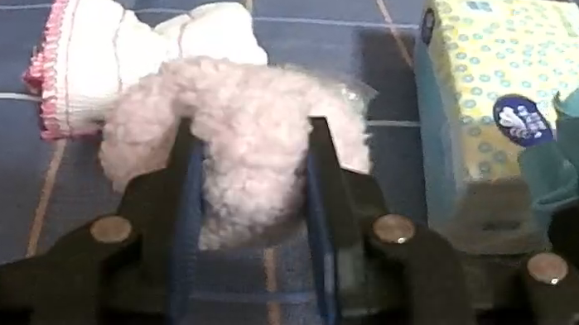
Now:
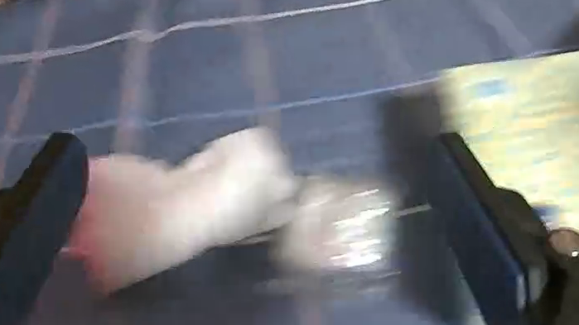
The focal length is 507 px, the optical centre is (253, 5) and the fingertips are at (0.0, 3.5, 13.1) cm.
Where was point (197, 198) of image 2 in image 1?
[167, 43]
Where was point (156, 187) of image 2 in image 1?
[127, 28]
